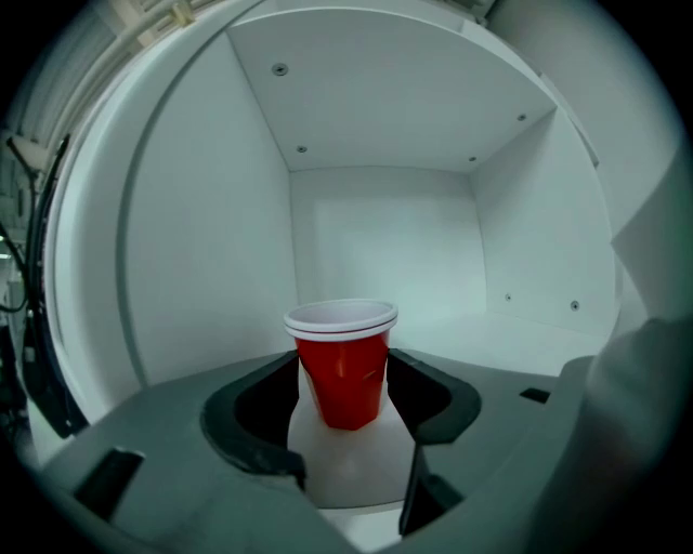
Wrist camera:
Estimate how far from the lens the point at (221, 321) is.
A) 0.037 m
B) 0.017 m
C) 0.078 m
C) 0.078 m
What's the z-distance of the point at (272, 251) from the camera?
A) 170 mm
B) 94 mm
A) 170 mm
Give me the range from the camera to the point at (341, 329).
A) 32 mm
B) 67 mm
B) 67 mm
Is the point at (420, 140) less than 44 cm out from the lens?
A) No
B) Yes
B) Yes
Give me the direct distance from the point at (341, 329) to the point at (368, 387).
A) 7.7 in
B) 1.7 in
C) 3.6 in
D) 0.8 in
B) 1.7 in
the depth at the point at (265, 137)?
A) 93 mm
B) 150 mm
B) 150 mm
